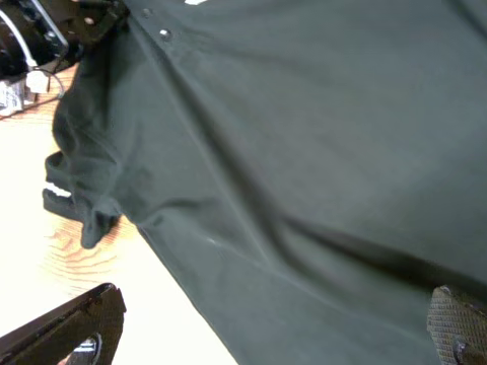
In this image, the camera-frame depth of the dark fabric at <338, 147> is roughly 261 mm.
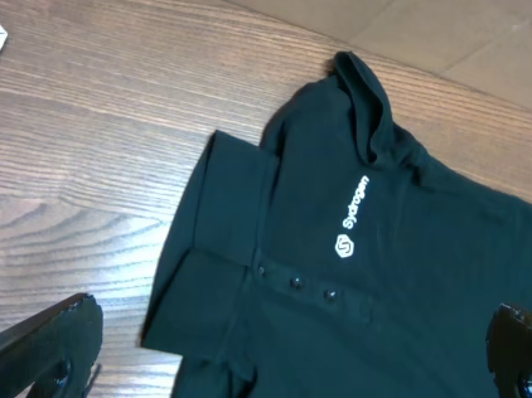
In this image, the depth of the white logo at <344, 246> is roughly 436 mm.
